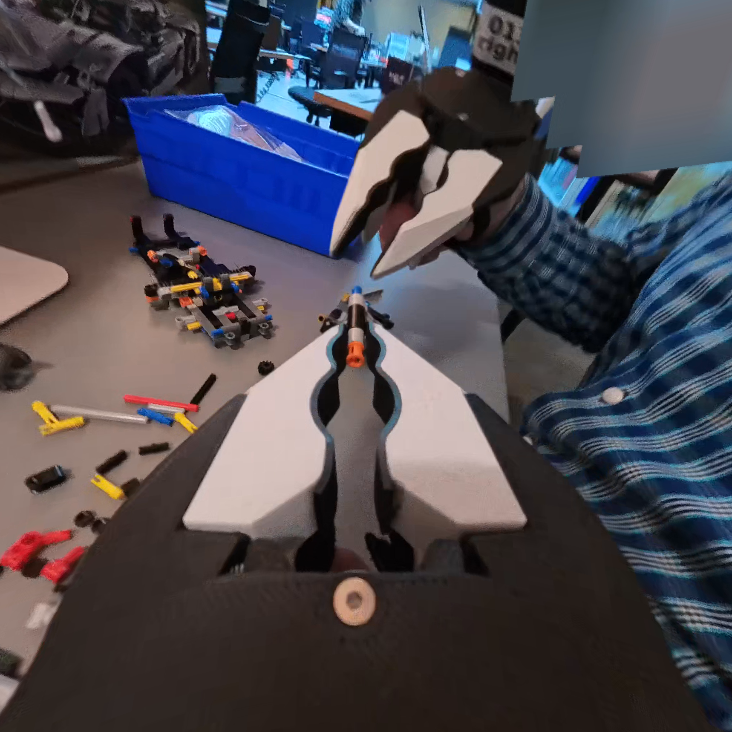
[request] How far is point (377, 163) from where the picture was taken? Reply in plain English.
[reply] The camera is separated from point (377, 163) by 0.181 m.
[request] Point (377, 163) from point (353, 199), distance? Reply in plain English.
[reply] The distance separating point (377, 163) and point (353, 199) is roughly 0.028 m.
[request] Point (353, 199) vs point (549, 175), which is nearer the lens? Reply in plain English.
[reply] Measured from the camera, the closer of point (353, 199) and point (549, 175) is point (353, 199).
